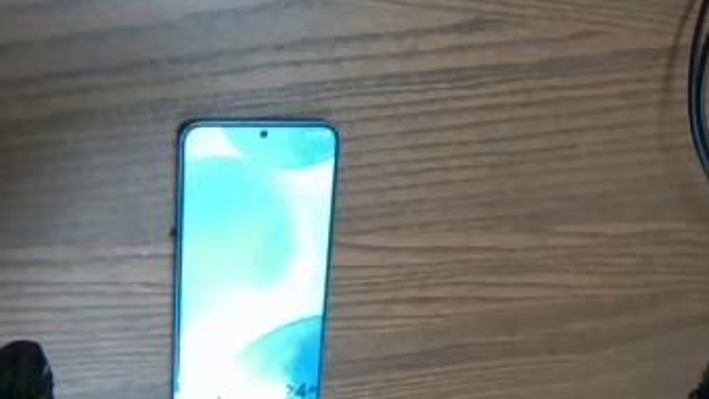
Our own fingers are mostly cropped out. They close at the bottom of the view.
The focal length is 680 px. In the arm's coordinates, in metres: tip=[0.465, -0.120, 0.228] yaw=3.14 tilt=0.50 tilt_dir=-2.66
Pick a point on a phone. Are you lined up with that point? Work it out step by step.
Phone: at (256, 174)
Where the gripper would land: (156, 105)
Offset right in the image ~ 0.041 m
Offset up in the image ~ -0.034 m
Image right, in the arm's axes = (cos(yaw), sin(yaw)) = (cos(3.14), sin(3.14)) = (-1.000, 0.002)
Image up, in the arm's axes = (-sin(yaw), cos(yaw)) = (-0.002, -1.000)
Move = offset right * image right + offset up * image up = 0.041 * (-1.000, 0.002) + (-0.034) * (-0.002, -1.000) = (-0.041, 0.034) m
Goal = tip + move = (0.465, -0.120) + (-0.041, 0.034) = (0.424, -0.086) m
Distance to move = sqrt((-0.041)**2 + 0.034**2) = 0.053 m
Lined up (within 0.02 m)? 0.053 >= 0.02, so no
